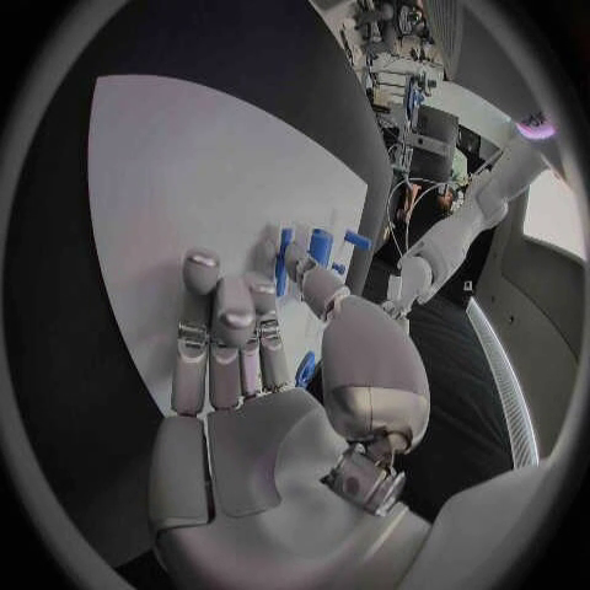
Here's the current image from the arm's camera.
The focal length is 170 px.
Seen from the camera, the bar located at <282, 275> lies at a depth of 14.7 cm.
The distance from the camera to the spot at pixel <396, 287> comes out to 33.5 cm.
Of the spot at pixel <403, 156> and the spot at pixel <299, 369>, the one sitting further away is the spot at pixel <403, 156>.
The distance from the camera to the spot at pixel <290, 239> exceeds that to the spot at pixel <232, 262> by 2.6 cm.
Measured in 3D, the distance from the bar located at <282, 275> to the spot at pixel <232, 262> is 4.9 cm.
